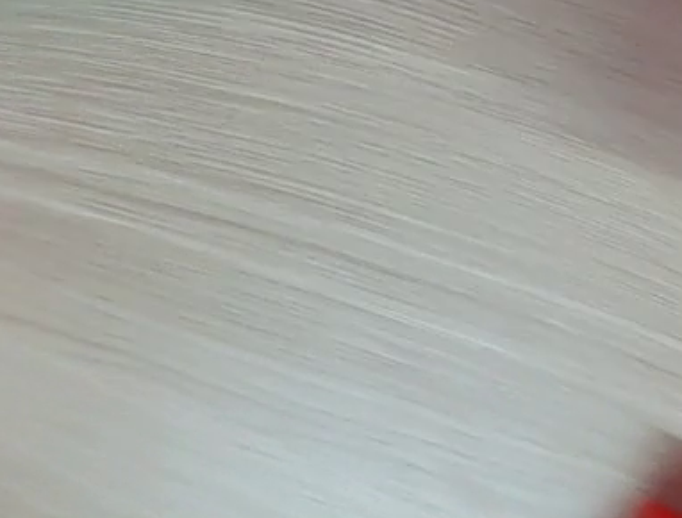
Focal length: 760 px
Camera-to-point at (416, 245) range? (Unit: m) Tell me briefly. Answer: It's 0.170 metres away.
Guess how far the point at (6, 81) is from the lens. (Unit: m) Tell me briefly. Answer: About 0.192 metres.
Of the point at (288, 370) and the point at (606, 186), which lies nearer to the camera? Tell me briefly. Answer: The point at (606, 186), by the look of it.
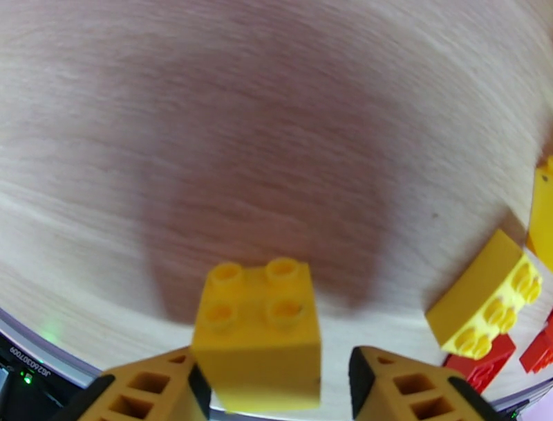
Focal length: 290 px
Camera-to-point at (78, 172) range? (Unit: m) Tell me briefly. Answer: It's 0.074 metres away.
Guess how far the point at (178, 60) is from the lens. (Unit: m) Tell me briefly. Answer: About 0.062 metres.
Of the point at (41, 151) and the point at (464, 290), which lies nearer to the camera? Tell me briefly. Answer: The point at (41, 151), by the look of it.
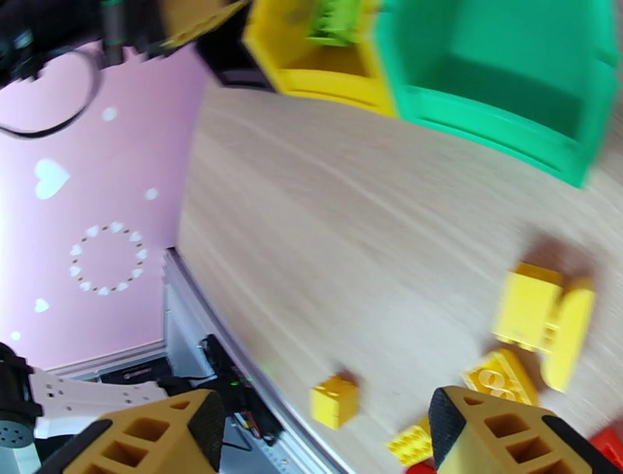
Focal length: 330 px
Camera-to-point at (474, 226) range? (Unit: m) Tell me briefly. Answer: It's 0.198 metres away.
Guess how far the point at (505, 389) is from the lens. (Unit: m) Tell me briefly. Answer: About 0.171 metres.
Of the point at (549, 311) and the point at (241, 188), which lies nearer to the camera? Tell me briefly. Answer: The point at (549, 311), by the look of it.
